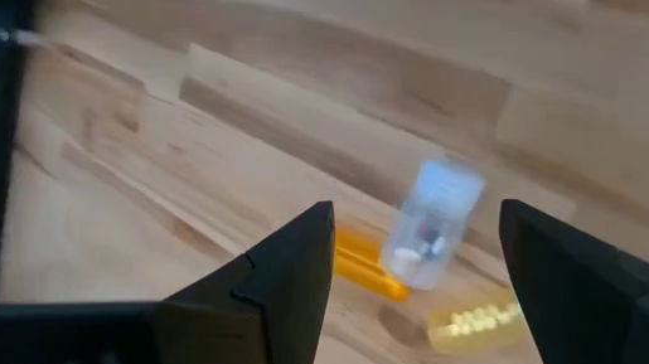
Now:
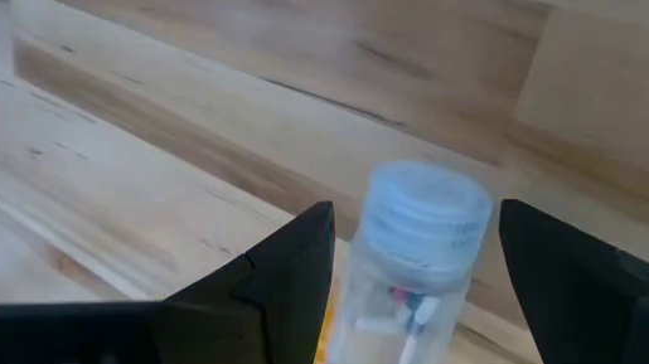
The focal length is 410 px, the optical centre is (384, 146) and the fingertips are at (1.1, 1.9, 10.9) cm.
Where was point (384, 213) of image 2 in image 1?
[422, 188]
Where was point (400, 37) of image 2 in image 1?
[433, 91]
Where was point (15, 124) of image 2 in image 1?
[166, 129]
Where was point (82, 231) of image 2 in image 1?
[202, 204]
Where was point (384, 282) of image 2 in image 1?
[416, 229]
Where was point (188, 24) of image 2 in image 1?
[309, 75]
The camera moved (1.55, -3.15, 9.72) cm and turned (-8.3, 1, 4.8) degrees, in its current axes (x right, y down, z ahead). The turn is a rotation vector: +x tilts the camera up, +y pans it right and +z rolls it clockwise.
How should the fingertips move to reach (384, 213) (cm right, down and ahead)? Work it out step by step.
In image 1: (422, 188)
Lens distortion: small
Without the rotation = (422, 188) rotated by (8.3, -1, -4.8) degrees = (416, 125)
Parallax in y = 125 - 213 = -88 px
Pixels from centre = 125 - 146 = -21 px
Depth = (focal length * move down - pixels from centre * move ahead) / parallax = (410 * (-3.15) - (-21) * 9.72) / (-88) = (-1291.5 - (-204.12)) / (-88) = -1087.38 / (-88) = 12.4 cm
Right of the camera = (x - centre x) * depth / focal length = (384 - 384) * 12.4 / 410 = 0.0 cm
Down from the camera = (y - centre y) * depth / focal length = (213 - 146) * 12.4 / 410 = 2.0 cm
Offset = (right, down, depth) - fingertips = (0.0, 2.0, 12.4) - (1.1, 1.9, 10.9) = (-1.1, 0.1, 1.5) cm
Would the fingertips close on that exact spot? maybe
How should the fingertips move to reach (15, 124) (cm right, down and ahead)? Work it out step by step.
In image 1: (166, 129)
Lens distortion: small
Without the rotation = (166, 129) rotated by (8.3, -1, -4.8) degrees = (151, 88)
Parallax in x = 151 - 15 = 136 px
Pixels from centre = 151 - 384 = -233 px
Depth = (focal length * move right - pixels from centre * move ahead) / parallax = (410 * 1.55 - (-233) * 9.72) / 136 = (635.5 - (-2264.76)) / 136 = 2900.26 / 136 = 21.3 cm
Right of the camera: about -19.5 cm
Down from the camera: about -1.2 cm
Offset = (right, down, depth) - fingertips = (-19.5, -1.2, 21.3) - (1.1, 1.9, 10.9) = (-20.6, -3.1, 10.4) cm
Would the fingertips close on that exact spot? no
